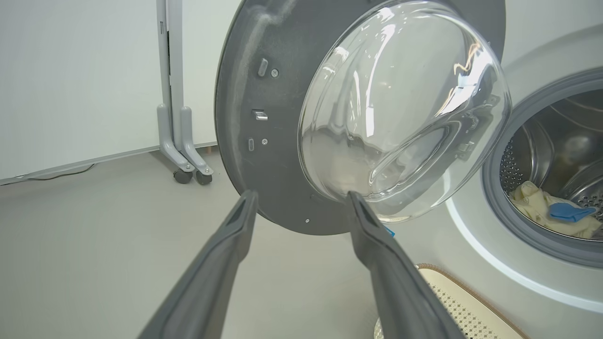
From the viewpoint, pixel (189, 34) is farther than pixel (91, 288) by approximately 27.6 centimeters.
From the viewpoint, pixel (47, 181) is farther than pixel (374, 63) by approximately 48.4 centimeters.
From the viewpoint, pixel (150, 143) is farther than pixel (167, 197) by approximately 13.6 centimeters.
